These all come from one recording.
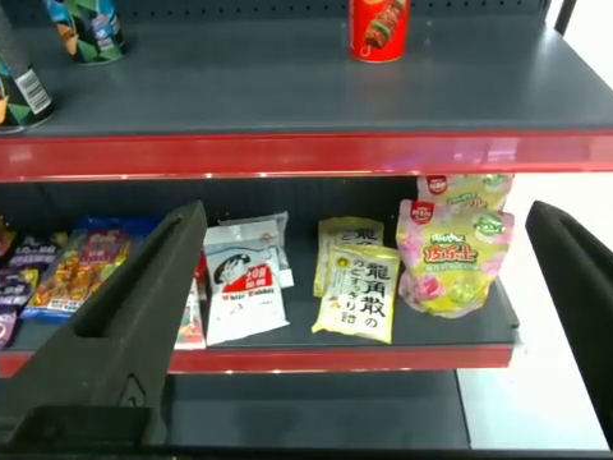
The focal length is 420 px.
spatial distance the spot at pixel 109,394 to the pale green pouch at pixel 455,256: 640 millimeters.
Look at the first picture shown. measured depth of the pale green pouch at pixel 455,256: 653 millimeters.
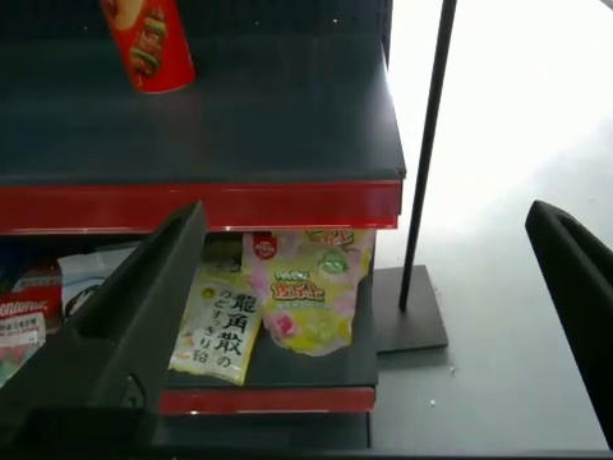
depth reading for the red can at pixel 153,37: 409 millimeters.
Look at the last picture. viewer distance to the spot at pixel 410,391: 1134 millimeters.
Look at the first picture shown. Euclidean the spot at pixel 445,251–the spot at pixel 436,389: 532 millimeters.
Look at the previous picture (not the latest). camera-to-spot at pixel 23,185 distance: 874 millimeters.
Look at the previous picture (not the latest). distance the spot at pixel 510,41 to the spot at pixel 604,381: 550 millimeters.
